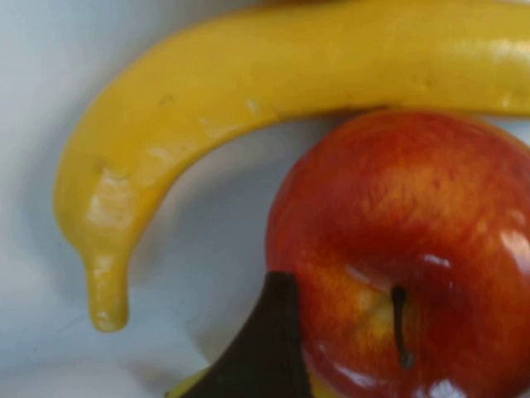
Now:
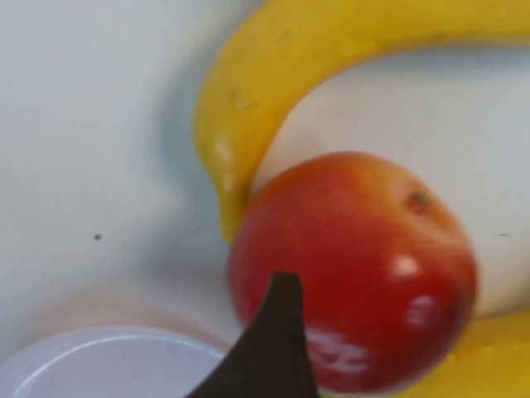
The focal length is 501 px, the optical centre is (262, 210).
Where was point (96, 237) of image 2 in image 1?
out of view
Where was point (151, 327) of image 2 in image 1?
out of view
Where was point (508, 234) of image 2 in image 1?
hidden
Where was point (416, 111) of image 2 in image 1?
hidden
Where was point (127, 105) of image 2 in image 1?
out of view
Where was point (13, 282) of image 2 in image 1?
out of view
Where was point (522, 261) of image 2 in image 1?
hidden
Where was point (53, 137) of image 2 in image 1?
out of view
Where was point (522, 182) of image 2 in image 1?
hidden
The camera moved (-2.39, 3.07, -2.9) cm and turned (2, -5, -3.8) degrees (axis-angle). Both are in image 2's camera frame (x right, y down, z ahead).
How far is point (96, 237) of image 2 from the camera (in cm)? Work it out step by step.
Match in image 1: out of view, so can't triangulate
Estimated depth ~ 23.2 cm
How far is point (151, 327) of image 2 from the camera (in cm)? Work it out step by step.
Match in image 1: out of view, so can't triangulate
Estimated depth ~ 22.7 cm
